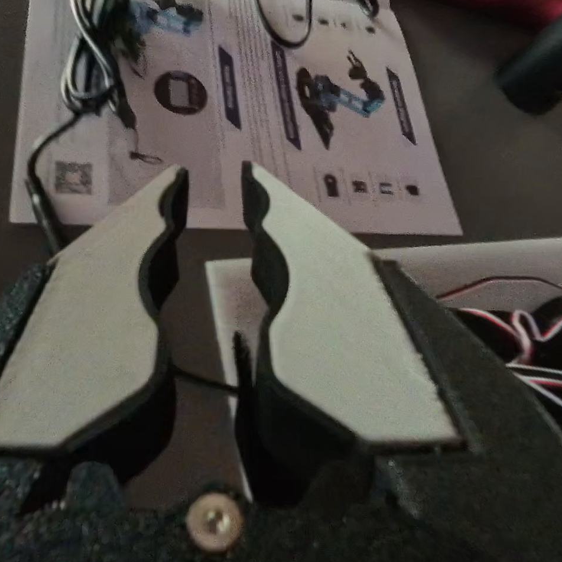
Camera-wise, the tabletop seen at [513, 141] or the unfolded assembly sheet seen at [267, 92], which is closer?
The unfolded assembly sheet.

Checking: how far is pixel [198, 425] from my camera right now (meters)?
0.234 meters.

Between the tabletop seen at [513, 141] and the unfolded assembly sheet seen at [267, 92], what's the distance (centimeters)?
21.1 centimeters.

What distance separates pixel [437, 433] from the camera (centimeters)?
7.1 centimeters.

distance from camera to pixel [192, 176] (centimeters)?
27.3 centimeters.

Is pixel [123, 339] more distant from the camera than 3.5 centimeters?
Yes.

